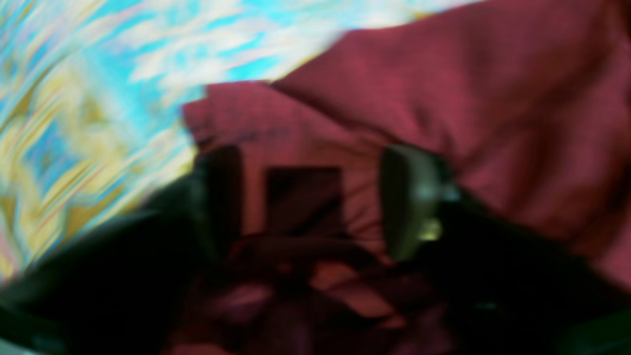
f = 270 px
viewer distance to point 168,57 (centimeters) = 13.4
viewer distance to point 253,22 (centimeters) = 12.9
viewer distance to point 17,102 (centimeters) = 14.4
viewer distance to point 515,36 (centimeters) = 12.0
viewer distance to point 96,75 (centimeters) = 13.9
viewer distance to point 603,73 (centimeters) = 11.8
